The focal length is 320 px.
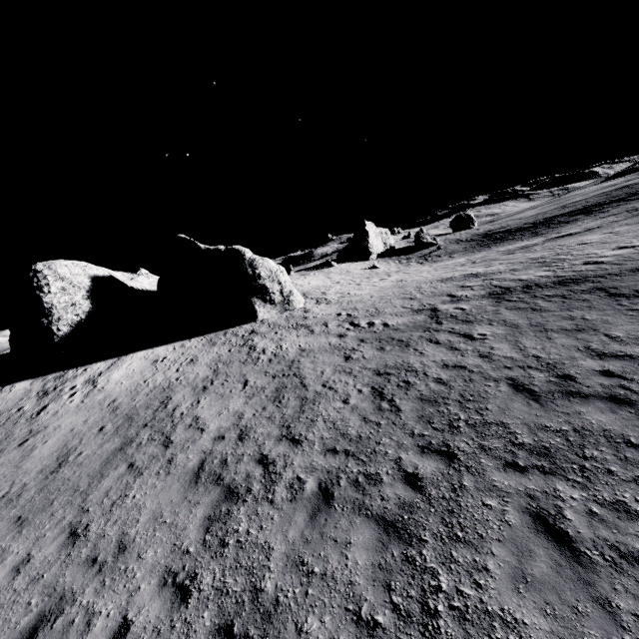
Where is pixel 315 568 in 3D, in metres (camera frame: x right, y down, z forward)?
(-0.08, 4.33, 5.55)

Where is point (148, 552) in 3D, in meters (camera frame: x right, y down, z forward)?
(-3.67, 5.00, 6.86)

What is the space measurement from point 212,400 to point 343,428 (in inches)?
256

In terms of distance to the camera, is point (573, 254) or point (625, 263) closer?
point (625, 263)

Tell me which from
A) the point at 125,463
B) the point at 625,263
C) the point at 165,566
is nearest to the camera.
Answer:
the point at 165,566

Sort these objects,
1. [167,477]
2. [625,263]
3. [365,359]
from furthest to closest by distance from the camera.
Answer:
[625,263] > [365,359] > [167,477]

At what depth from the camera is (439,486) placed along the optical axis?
639 centimetres

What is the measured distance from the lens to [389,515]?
611 centimetres

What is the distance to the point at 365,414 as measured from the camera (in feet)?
31.3

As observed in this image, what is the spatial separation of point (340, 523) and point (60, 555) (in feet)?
22.0

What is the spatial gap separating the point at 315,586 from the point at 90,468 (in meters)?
9.18

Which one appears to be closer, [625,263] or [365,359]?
[365,359]

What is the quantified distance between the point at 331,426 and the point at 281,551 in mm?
3781

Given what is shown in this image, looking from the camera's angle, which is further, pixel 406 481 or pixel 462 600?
pixel 406 481

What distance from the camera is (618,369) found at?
8.08 metres

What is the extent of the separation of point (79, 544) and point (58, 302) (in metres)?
18.1

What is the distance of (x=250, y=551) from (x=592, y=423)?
751cm

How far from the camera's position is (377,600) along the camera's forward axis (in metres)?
4.80

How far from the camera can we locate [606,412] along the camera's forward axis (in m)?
6.91

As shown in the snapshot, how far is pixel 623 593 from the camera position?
160 inches

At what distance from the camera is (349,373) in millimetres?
12445

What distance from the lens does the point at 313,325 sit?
19984 millimetres

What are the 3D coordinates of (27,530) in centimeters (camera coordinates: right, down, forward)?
(-776, 561, 848)
